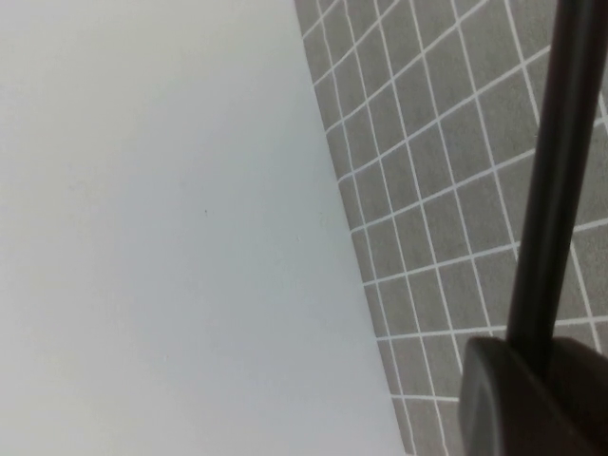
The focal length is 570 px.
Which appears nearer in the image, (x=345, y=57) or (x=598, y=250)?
(x=598, y=250)

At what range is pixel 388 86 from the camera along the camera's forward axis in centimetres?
51.7

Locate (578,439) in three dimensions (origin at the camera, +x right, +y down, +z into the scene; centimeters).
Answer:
(3.6, 2.6, 7.5)

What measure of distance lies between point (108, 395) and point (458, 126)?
0.340 meters

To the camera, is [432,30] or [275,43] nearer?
[432,30]

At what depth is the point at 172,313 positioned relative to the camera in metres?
0.494

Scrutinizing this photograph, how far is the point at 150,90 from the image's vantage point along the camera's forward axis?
1.746 ft

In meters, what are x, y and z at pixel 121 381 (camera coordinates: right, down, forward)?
(-0.142, 0.116, 0.459)

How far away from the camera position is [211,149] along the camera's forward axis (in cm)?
55.3

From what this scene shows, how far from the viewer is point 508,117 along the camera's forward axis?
389 mm

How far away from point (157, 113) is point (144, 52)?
0.060m

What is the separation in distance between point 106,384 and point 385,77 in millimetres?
352

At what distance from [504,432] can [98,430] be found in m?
0.428

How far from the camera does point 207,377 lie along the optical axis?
19.66 inches

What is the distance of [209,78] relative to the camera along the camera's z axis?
0.570 m

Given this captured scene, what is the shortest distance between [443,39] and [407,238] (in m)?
0.174

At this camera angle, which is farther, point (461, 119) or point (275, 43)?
point (275, 43)

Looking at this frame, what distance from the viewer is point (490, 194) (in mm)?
415

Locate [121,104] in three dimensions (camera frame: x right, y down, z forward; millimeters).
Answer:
(-159, -117, 513)

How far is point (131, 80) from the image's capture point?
524 mm
